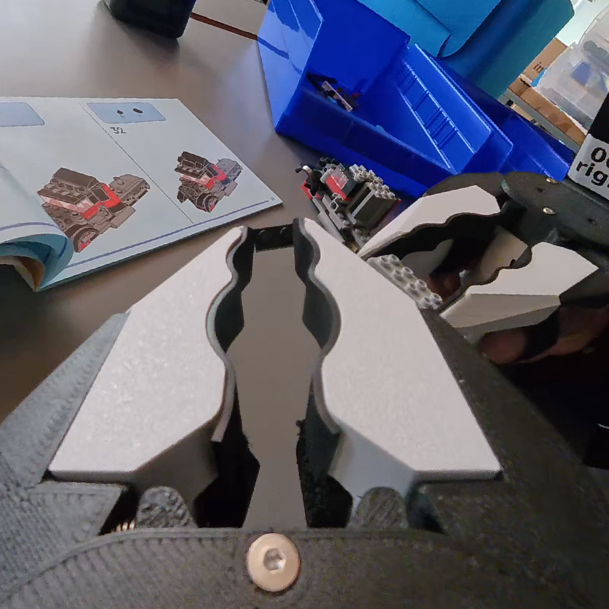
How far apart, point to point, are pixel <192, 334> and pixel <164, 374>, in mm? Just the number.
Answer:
12
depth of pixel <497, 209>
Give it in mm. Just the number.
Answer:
227
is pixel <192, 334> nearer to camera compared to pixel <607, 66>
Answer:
yes
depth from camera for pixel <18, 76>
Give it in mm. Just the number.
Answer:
240
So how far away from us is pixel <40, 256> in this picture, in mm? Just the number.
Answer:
155
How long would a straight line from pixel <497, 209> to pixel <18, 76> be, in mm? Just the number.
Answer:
290
